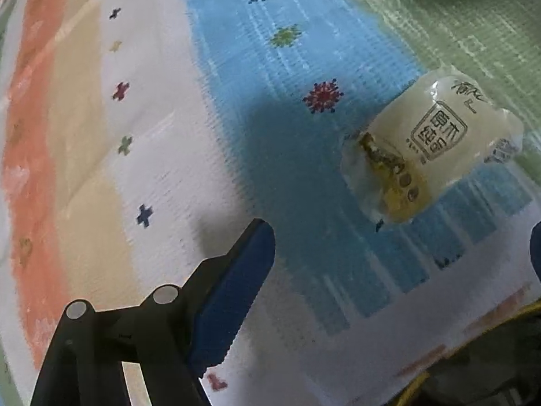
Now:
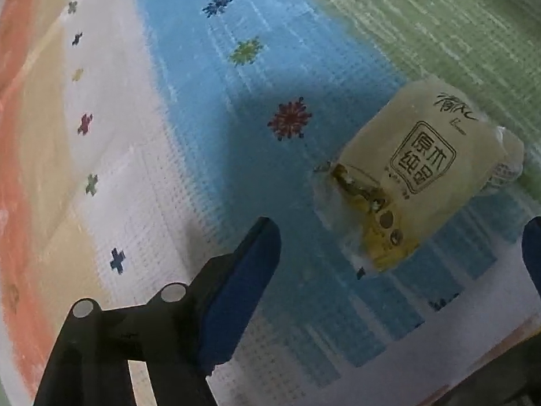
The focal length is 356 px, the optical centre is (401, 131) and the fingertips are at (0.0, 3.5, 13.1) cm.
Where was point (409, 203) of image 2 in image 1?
[425, 167]
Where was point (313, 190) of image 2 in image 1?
[342, 156]
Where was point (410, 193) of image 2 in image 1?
[427, 160]
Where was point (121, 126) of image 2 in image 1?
[159, 94]
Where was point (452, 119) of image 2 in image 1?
[465, 100]
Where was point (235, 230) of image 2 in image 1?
[266, 189]
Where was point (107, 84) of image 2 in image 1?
[147, 56]
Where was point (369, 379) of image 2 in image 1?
[375, 330]
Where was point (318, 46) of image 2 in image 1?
[352, 36]
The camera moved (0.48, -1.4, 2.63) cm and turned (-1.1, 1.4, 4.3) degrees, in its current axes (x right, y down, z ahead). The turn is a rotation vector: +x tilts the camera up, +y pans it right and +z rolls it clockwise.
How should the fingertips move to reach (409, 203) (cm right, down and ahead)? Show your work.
In image 1: (425, 167)
Lens distortion: small
Without the rotation = (425, 167) rotated by (1.1, -1.4, -4.3) degrees = (419, 158)
Disparity in y = 158 - 203 = -45 px
Pixels from centre = 158 - 131 = 27 px
Depth = (focal length * move down - pixels from centre * move ahead) / disparity = (356 * (-1.4) - 27 * 2.63) / (-45) = (-498.4 - 71.01) / (-45) = -569.41 / (-45) = 12.7 cm
Right of the camera = (x - centre x) * depth / focal length = (409 - 401) * 12.7 / 356 = 0.3 cm
Down from the camera = (y - centre y) * depth / focal length = (203 - 131) * 12.7 / 356 = 2.6 cm
Offset = (right, down, depth) - fingertips = (0.3, 2.6, 12.7) - (0.0, 3.5, 13.1) = (0.3, -0.9, -0.4) cm
Would the fingertips close on that exact spot? yes
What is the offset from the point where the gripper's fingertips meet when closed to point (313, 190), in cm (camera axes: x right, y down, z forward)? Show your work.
In image 1: (342, 156)
Lens distortion: small
Without the rotation = (342, 156) rotated by (1.1, -1.4, -4.3) degrees = (335, 154)
Disparity in y = 154 - 190 = -36 px
Pixels from centre = 154 - 131 = 23 px
Depth = (focal length * move down - pixels from centre * move ahead) / disparity = (356 * (-1.4) - 23 * 2.63) / (-36) = (-498.4 - 60.49) / (-36) = -558.89 / (-36) = 15.5 cm
Right of the camera = (x - centre x) * depth / focal length = (313 - 401) * 15.5 / 356 = -3.8 cm
Down from the camera = (y - centre y) * depth / focal length = (190 - 131) * 15.5 / 356 = 2.6 cm
Offset = (right, down, depth) - fingertips = (-3.8, 2.6, 15.5) - (0.0, 3.5, 13.1) = (-3.8, -0.9, 2.4) cm
Would the fingertips close on that exact spot? no
